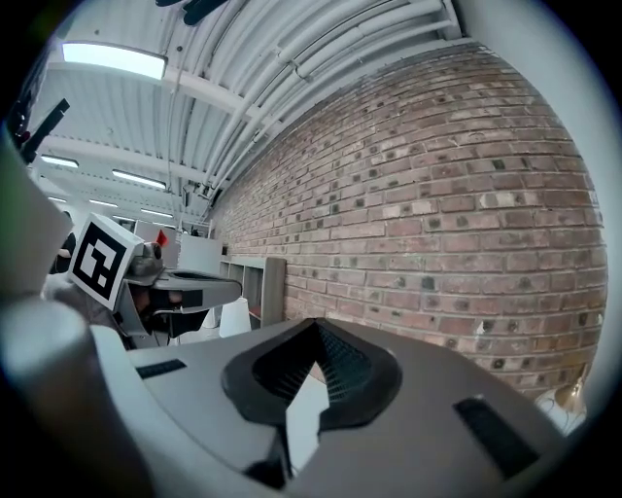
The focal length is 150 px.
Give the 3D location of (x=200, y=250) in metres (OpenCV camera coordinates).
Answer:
(-1.307, 0.023, 1.441)

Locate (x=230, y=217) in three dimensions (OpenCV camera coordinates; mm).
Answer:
(-1134, -421, 1811)

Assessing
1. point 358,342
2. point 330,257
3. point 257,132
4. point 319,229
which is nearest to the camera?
point 358,342

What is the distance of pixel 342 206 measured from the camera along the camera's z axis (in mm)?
614

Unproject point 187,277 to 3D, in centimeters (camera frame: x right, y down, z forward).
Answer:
(-17.6, 4.0, 16.3)

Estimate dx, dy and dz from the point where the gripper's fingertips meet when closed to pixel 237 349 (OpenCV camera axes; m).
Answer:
(-0.030, -0.005, -0.050)

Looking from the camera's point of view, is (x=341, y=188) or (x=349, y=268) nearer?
(x=349, y=268)

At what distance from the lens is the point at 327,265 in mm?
631

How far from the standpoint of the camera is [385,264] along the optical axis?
46.6 cm

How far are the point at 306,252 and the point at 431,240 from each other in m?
0.53

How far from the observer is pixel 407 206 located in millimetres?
433

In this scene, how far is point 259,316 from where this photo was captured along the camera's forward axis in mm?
722

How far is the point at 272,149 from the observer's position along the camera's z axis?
1250mm

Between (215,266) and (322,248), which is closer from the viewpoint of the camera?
(322,248)

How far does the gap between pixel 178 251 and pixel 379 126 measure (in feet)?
6.66

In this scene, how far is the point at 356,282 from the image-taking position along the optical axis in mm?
530

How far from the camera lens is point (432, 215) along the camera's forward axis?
14.87 inches

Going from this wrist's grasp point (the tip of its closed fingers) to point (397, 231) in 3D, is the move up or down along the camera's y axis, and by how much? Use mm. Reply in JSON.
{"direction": "up", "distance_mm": 108}

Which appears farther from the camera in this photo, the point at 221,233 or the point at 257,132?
the point at 221,233

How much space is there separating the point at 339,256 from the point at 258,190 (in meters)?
1.11

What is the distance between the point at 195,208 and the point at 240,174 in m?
2.79

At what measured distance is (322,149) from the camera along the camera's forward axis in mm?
757

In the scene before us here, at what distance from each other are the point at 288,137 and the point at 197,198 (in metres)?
3.19

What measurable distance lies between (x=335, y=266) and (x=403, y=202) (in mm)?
351

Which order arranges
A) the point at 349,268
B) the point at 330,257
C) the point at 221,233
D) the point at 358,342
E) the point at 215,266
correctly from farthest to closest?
the point at 221,233, the point at 215,266, the point at 330,257, the point at 349,268, the point at 358,342

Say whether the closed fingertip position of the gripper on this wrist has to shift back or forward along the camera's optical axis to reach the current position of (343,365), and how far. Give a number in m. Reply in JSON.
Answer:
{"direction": "back", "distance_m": 0.040}

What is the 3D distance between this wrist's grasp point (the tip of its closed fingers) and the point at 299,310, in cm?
65.8
